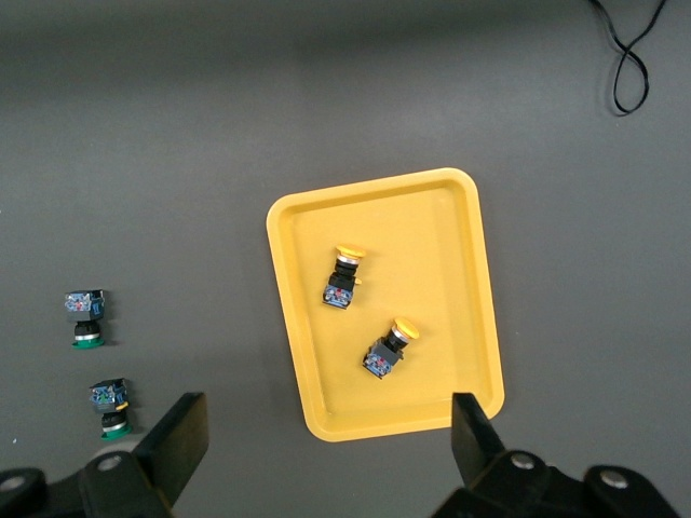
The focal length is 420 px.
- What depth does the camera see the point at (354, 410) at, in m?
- around 0.580 metres
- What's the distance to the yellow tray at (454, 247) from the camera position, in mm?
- around 541 millimetres
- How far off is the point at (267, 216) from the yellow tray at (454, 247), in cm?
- around 24.8 centimetres
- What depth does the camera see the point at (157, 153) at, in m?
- around 0.554 metres
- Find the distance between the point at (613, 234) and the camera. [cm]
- around 52.7 centimetres
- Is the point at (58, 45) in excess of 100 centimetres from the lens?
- no
